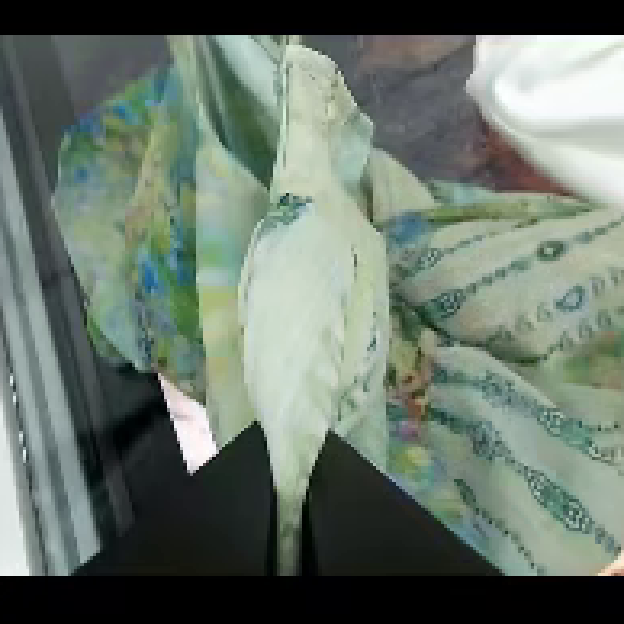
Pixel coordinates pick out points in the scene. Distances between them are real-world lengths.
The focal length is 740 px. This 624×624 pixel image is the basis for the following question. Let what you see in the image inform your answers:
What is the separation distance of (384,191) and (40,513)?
325 millimetres

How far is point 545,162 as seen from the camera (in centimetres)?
48.8

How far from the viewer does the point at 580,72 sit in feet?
1.558

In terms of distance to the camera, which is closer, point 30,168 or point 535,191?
point 535,191

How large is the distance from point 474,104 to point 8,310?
0.404 m

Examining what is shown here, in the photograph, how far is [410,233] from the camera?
1.553ft

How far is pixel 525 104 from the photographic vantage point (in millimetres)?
487

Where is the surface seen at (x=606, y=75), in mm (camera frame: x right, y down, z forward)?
(180, -144, 468)

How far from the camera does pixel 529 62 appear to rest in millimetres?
492

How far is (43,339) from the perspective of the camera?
0.584 meters

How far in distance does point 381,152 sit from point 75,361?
281mm

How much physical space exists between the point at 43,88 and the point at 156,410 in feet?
1.344

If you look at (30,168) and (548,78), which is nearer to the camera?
(548,78)

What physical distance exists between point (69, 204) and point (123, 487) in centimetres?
23.8

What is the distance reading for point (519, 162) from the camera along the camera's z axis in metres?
0.521

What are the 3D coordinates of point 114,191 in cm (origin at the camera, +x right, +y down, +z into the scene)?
(-15.7, -9.6, 58.7)

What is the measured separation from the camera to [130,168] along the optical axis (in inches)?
23.58

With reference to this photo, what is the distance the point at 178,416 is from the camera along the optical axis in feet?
1.595

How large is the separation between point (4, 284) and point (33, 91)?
244 mm

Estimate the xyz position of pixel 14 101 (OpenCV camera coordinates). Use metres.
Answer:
(-0.303, -0.215, 0.753)
